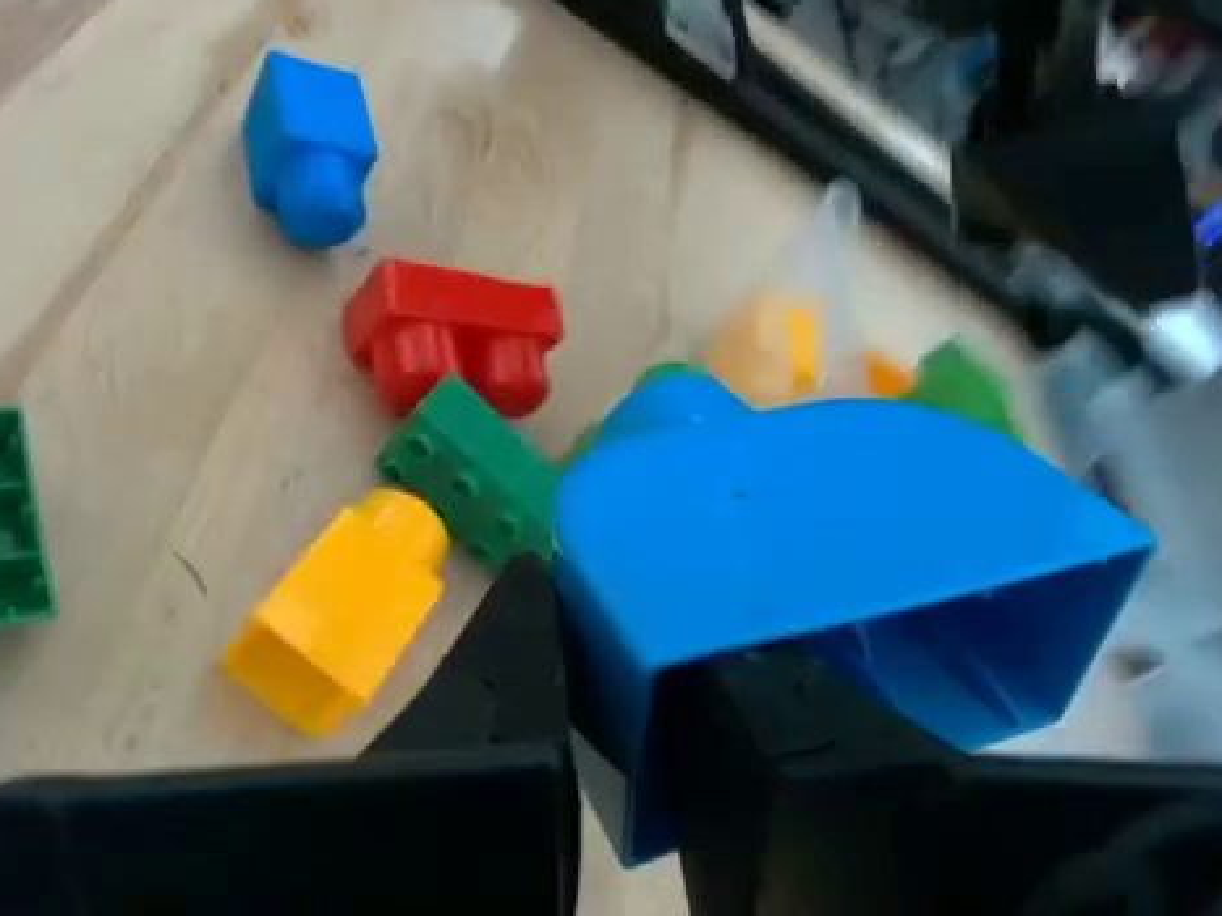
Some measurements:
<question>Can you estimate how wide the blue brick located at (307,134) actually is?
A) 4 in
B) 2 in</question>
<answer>B</answer>
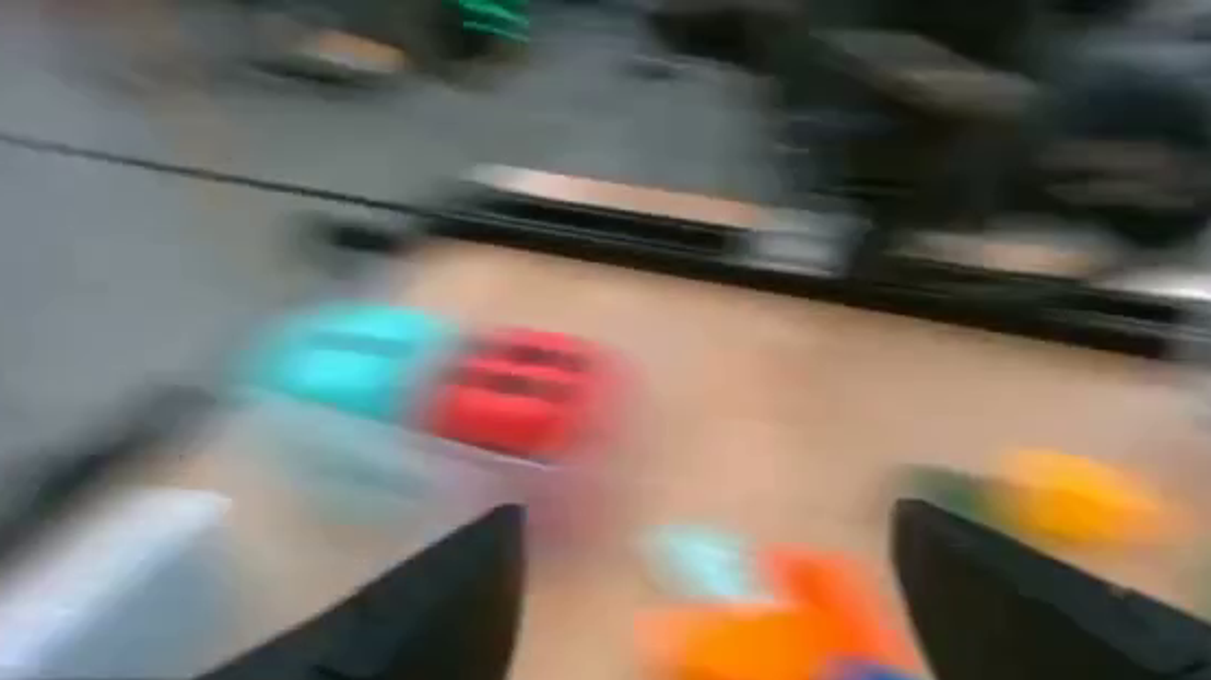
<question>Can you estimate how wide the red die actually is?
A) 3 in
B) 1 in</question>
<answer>A</answer>
